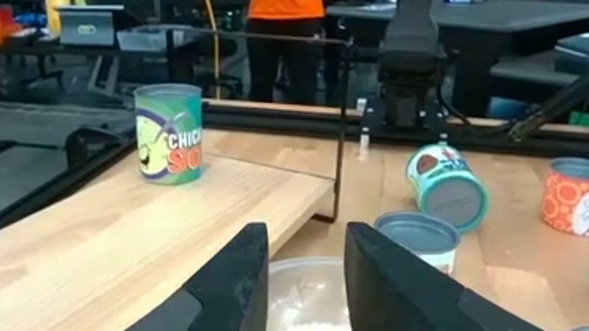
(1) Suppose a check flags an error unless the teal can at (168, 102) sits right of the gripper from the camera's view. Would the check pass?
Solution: No.
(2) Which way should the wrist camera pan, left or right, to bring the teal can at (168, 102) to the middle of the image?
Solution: Left.
